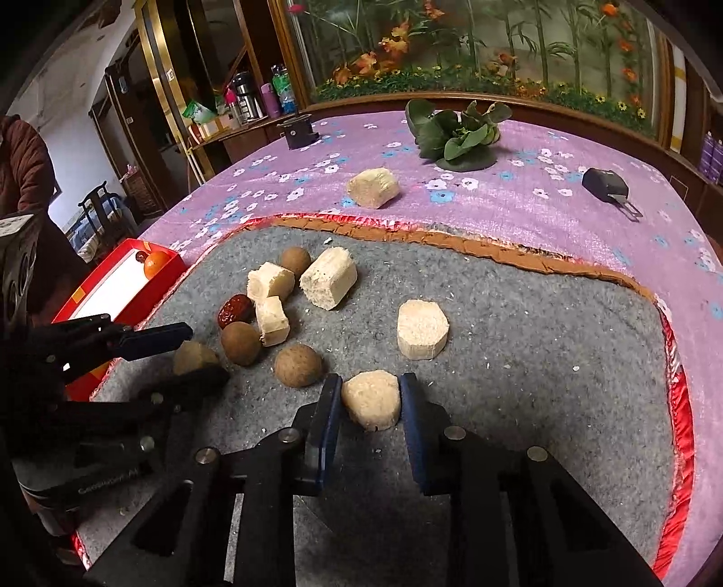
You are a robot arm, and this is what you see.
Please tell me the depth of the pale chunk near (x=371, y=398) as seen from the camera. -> 11.0 centimetres
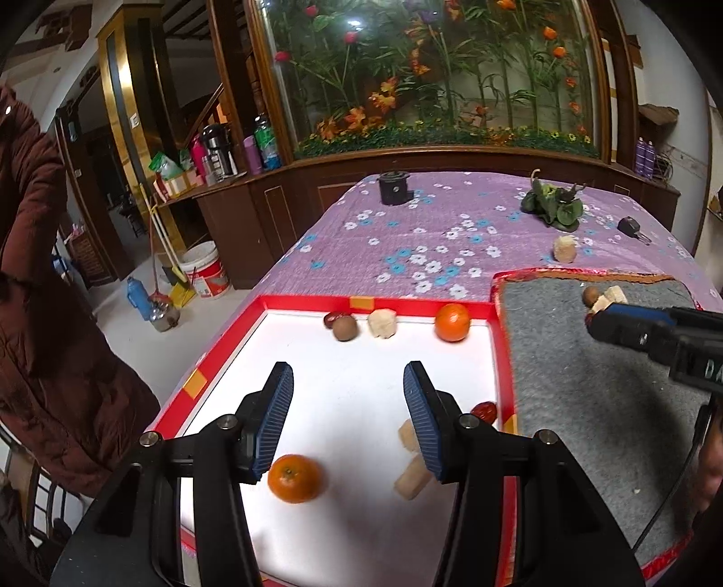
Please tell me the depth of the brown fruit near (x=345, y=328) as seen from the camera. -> 26.4 centimetres
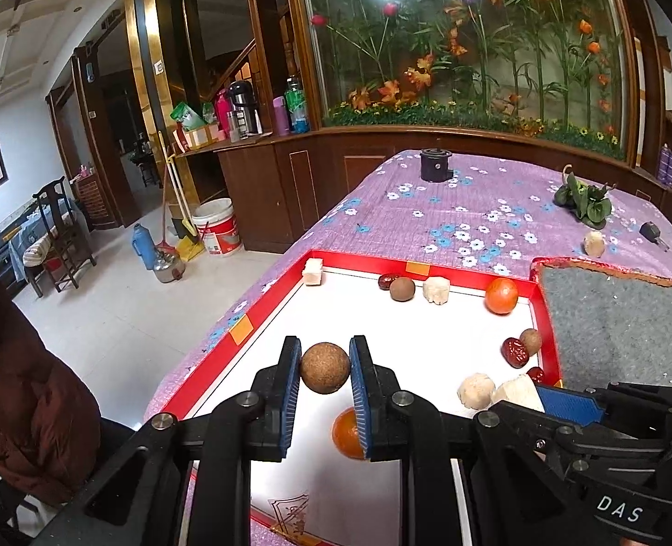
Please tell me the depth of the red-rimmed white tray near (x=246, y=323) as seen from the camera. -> 23.9 centimetres
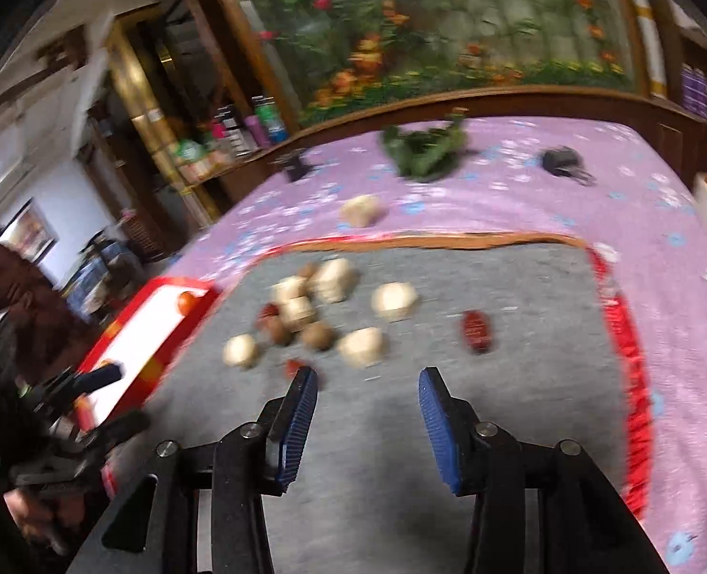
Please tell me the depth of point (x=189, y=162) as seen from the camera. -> 179.3 centimetres
